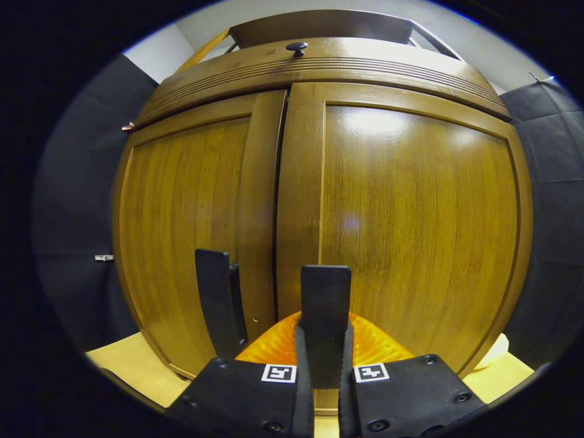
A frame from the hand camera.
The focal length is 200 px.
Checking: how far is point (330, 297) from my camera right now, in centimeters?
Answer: 10.6 cm.
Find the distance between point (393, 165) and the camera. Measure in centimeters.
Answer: 13.5 cm.
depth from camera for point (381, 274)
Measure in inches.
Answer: 5.3 in.
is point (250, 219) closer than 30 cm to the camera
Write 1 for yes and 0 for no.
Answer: 1
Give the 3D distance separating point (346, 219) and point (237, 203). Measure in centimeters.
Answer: 9.3 cm.
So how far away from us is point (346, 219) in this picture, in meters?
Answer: 0.142 m.
